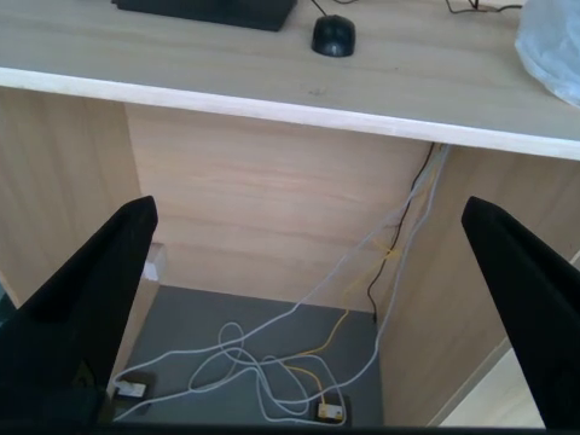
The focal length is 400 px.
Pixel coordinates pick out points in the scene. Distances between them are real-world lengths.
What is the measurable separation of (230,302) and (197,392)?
283mm

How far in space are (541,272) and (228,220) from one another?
3.266ft

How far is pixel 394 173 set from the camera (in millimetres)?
927

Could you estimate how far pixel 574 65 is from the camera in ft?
1.31

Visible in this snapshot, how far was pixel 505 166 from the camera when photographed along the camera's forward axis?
62.8 cm

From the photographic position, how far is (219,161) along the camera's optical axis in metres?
0.94

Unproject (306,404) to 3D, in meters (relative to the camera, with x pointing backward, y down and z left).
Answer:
(-1.072, 0.506, -0.044)

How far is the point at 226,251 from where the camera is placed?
1.15 metres

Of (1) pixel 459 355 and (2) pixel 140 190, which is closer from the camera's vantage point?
(1) pixel 459 355

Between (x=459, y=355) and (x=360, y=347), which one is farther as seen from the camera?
(x=360, y=347)

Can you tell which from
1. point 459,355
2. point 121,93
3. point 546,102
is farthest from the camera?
point 459,355

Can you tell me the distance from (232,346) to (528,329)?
45.12 inches

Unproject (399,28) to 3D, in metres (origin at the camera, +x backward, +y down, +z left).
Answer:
(-0.551, -0.259, -0.149)

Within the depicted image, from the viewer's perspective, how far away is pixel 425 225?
93.2cm

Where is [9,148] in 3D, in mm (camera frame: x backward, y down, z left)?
(-530, -94, 380)

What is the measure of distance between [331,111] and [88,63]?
22.2 cm

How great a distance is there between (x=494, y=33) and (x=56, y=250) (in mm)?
766

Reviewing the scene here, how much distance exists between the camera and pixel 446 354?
0.76 meters

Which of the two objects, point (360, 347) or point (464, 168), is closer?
point (464, 168)

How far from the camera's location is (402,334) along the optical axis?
1001mm

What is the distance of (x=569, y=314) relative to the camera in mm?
84

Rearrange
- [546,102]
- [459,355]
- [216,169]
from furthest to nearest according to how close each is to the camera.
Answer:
1. [216,169]
2. [459,355]
3. [546,102]

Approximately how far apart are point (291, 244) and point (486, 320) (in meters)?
0.57
